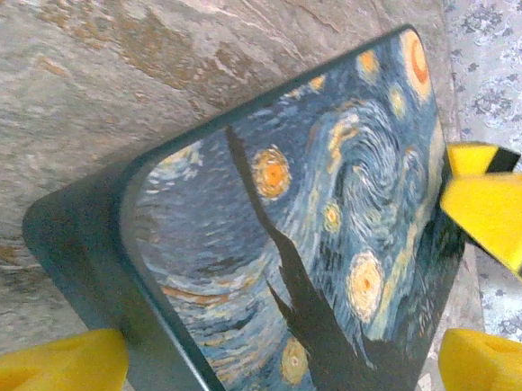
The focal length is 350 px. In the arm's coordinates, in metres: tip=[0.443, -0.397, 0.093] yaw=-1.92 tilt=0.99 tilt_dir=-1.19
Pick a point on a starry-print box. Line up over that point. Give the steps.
Starry-print box: at (269, 256)
Spot straight below the gripper: (282, 348)
Gap right in the picture ≈ -0.012 m
Gap up in the picture ≈ 0.023 m
Picture right, in the arm's axes = (cos(yaw), sin(yaw)) = (cos(-1.92), sin(-1.92)) = (-0.342, -0.940)
Picture up, in the arm's axes = (-sin(yaw), cos(yaw)) = (0.940, -0.342)
Move = gap right × picture right + gap up × picture up = -0.012 × (-0.342, -0.940) + 0.023 × (0.940, -0.342) = (0.026, 0.003) m
New position = tip + move = (0.443, -0.397) + (0.026, 0.003) = (0.469, -0.394) m
Distance to move = √(0.026² + 0.003²) = 0.026 m
Lined up before the move (within 0.02 m)? 0.026 ≥ 0.02, so no
